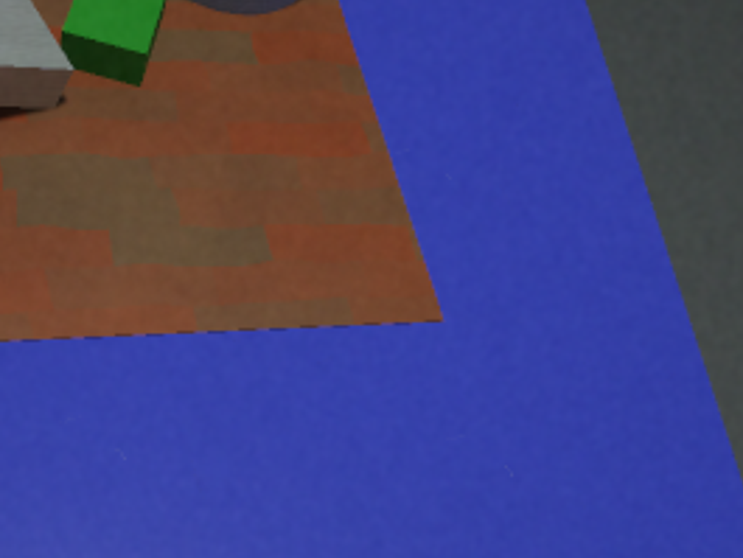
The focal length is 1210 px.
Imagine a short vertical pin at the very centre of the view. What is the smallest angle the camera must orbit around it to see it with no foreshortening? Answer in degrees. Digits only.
49

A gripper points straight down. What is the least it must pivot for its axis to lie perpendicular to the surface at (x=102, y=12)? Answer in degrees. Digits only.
0

